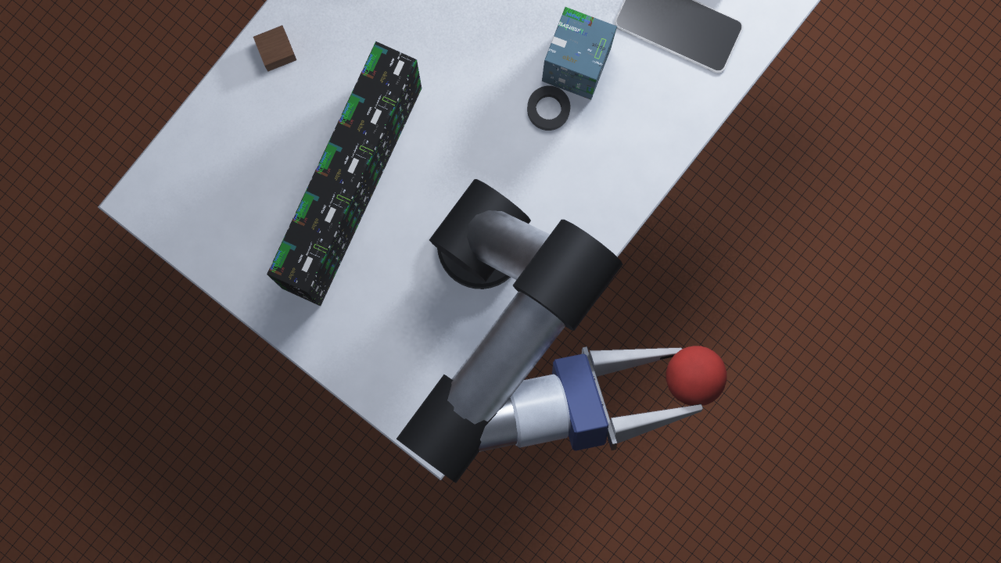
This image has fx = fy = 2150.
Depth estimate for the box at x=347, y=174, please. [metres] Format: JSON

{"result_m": 2.5}

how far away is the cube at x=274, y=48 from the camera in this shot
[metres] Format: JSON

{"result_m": 2.7}

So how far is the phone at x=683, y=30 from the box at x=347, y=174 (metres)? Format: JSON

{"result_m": 0.5}

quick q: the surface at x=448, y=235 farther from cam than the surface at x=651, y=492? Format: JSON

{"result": false}

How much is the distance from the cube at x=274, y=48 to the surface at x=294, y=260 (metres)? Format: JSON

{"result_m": 0.3}

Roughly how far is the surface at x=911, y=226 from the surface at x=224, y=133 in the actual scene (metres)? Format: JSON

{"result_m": 1.2}

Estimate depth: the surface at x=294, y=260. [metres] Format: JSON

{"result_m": 2.5}

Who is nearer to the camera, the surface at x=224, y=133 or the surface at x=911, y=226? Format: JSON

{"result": "surface at x=224, y=133"}

